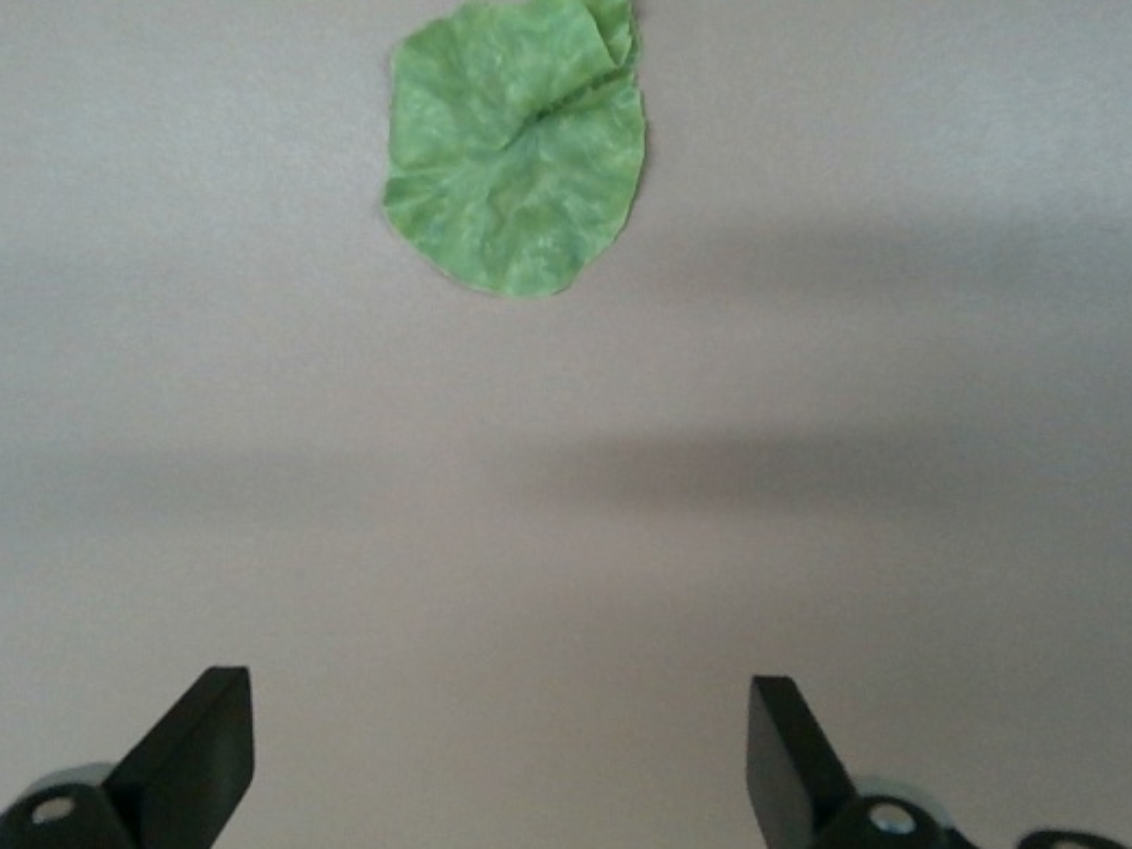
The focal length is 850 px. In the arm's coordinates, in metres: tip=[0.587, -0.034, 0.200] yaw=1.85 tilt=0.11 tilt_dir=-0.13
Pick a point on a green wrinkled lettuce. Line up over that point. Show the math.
Green wrinkled lettuce: at (517, 125)
Where the gripper would land: (553, 448)
Gap right in the image ≈ -0.011 m
Gap up in the image ≈ 0.134 m
Image right, in the arm's axes = (cos(yaw), sin(yaw)) = (cos(1.85), sin(1.85)) = (-0.276, 0.961)
Image up, in the arm's axes = (-sin(yaw), cos(yaw)) = (-0.961, -0.276)
Move = gap right · image right + gap up · image up = -0.011 · (-0.276, 0.961) + 0.134 · (-0.961, -0.276) = (-0.126, -0.048) m
Goal = tip + move = (0.587, -0.034) + (-0.126, -0.048) = (0.461, -0.082) m
Length of the move = √((-0.126)² + (-0.048)²) = 0.135 m
Lined up already (within 0.02 m)? 0.135 ≥ 0.02, so no
